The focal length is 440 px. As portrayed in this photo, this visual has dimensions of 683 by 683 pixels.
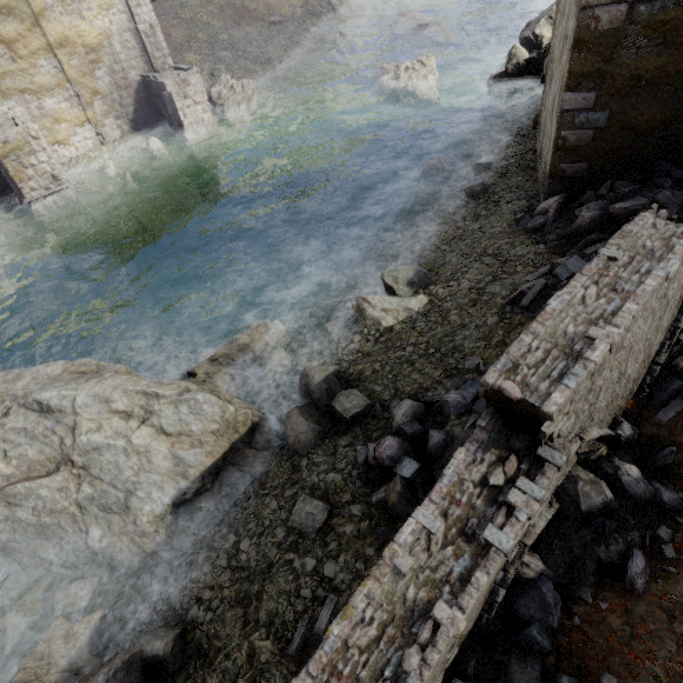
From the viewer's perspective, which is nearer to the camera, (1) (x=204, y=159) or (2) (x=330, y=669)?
(2) (x=330, y=669)

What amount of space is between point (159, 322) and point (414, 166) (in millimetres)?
12784

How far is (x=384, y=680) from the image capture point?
4.04 metres

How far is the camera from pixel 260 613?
7138 mm

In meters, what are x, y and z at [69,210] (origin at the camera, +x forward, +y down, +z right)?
(22.69, -6.77, -14.09)

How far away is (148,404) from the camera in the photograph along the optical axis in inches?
364

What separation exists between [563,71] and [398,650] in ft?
42.4

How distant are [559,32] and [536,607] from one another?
14.5 metres

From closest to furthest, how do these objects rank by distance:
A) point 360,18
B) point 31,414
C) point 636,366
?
1. point 636,366
2. point 31,414
3. point 360,18

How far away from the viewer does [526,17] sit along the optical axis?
1370 inches

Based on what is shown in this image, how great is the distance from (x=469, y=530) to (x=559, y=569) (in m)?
2.37

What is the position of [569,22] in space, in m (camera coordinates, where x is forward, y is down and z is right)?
(11.19, -7.93, 5.66)

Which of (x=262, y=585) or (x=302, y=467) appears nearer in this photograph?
(x=262, y=585)

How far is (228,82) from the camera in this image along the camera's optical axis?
28.2 meters

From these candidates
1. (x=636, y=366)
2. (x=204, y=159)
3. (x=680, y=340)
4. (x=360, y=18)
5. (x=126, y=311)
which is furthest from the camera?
(x=360, y=18)

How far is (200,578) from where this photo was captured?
26.5 ft

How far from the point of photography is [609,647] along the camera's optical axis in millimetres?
5368

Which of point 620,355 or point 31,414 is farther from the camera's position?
point 31,414

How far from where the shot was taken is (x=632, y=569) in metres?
5.73

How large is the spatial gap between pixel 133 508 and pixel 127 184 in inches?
808

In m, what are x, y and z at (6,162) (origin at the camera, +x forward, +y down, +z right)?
(20.82, -8.52, -15.96)

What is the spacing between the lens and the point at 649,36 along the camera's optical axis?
32.4 ft

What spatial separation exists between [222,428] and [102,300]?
39.3 feet
